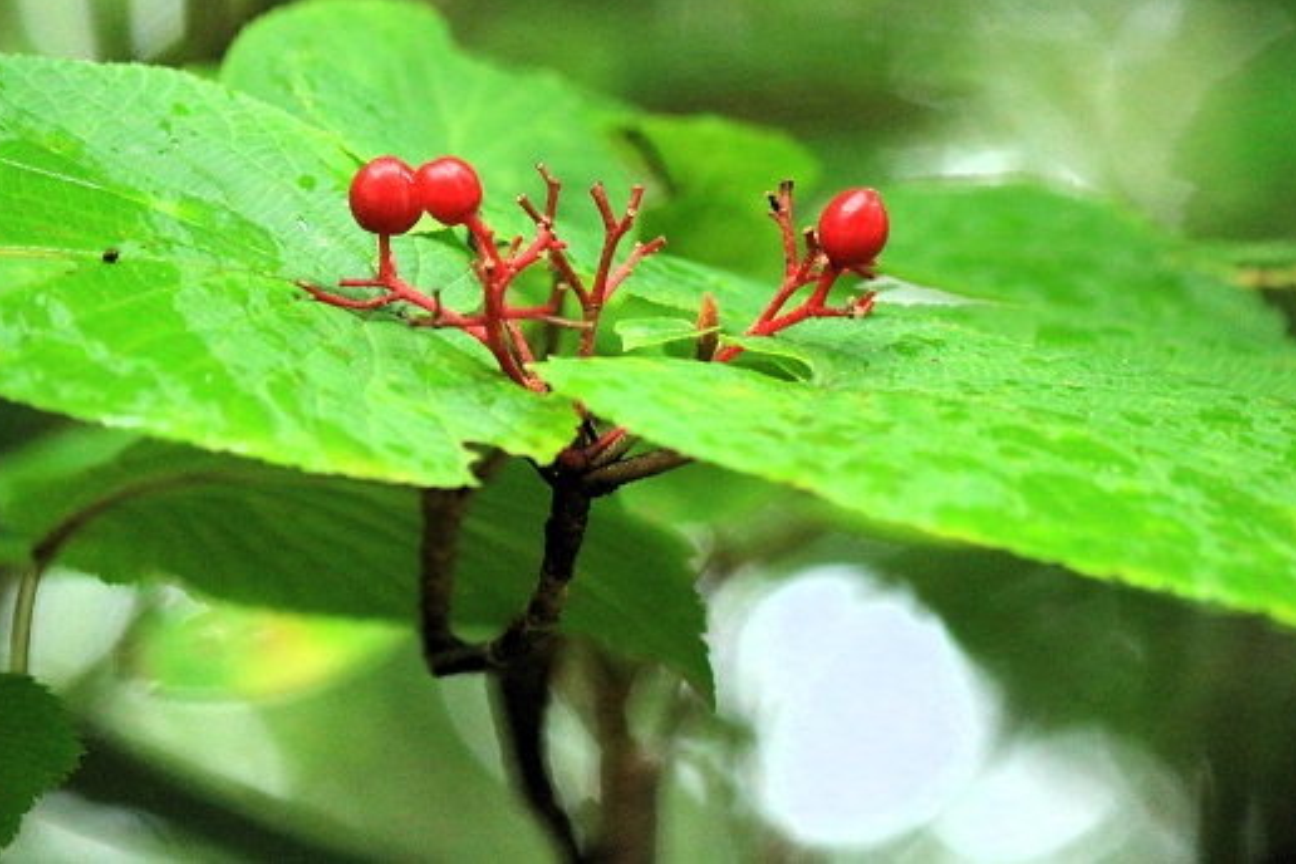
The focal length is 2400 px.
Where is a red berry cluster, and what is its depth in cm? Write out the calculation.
Pixel: (498, 262)
Edges: (302, 282), (870, 267)
Apparent size = √((870 − 302)² + (282 − 267)²) = 568 px
Real size ≈ 6.4 cm
Depth = focal length × real size ÷ apparent size = 2400 × 6.4 ÷ 568 = 27.0 cm
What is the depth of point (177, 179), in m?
0.271
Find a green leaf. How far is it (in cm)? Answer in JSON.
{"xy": [322, 541], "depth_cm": 33.3}
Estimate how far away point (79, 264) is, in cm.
25.1
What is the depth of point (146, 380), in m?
0.237
